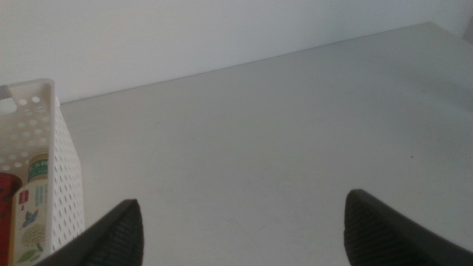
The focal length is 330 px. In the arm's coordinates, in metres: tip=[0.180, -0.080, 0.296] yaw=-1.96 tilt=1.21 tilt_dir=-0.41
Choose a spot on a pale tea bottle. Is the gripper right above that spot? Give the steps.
Pale tea bottle: at (33, 217)
Spot straight below the gripper: below the image
Offset right in the image ≈ -0.219 m
Offset up in the image ≈ 0.148 m
Image right, in the arm's axes = (cos(yaw), sin(yaw)) = (cos(-1.96), sin(-1.96)) = (-0.379, -0.925)
Image up, in the arm's axes = (-sin(yaw), cos(yaw)) = (0.925, -0.379)
Move = offset right * image right + offset up * image up = -0.219 * (-0.379, -0.925) + 0.148 * (0.925, -0.379) = (0.220, 0.146) m
New position = tip + move = (0.180, -0.080) + (0.220, 0.146) = (0.400, 0.066) m
Distance to move = sqrt(0.220^2 + 0.146^2) = 0.264 m
Lined up (within 0.02 m)? 0.264 >= 0.02, so no
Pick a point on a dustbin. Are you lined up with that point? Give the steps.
Dustbin: at (63, 159)
Spot straight below the gripper: below the image
Offset right in the image ≈ -0.195 m
Offset up in the image ≈ 0.201 m
Image right, in the arm's axes = (cos(yaw), sin(yaw)) = (cos(-1.96), sin(-1.96)) = (-0.379, -0.925)
Image up, in the arm's axes = (-sin(yaw), cos(yaw)) = (0.925, -0.379)
Move = offset right * image right + offset up * image up = -0.195 * (-0.379, -0.925) + 0.201 * (0.925, -0.379) = (0.260, 0.104) m
New position = tip + move = (0.180, -0.080) + (0.260, 0.104) = (0.440, 0.024) m
Distance to move = sqrt(0.260^2 + 0.104^2) = 0.280 m
Lined up (within 0.02 m)? 0.280 >= 0.02, so no
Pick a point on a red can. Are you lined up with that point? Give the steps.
Red can: at (6, 187)
Spot straight below the gripper: below the image
Offset right in the image ≈ -0.294 m
Offset up in the image ≈ 0.213 m
Image right, in the arm's axes = (cos(yaw), sin(yaw)) = (cos(-1.96), sin(-1.96)) = (-0.379, -0.925)
Image up, in the arm's axes = (-sin(yaw), cos(yaw)) = (0.925, -0.379)
Move = offset right * image right + offset up * image up = -0.294 * (-0.379, -0.925) + 0.213 * (0.925, -0.379) = (0.308, 0.191) m
New position = tip + move = (0.180, -0.080) + (0.308, 0.191) = (0.488, 0.111) m
Distance to move = sqrt(0.308^2 + 0.191^2) = 0.362 m
Lined up (within 0.02 m)? 0.362 >= 0.02, so no
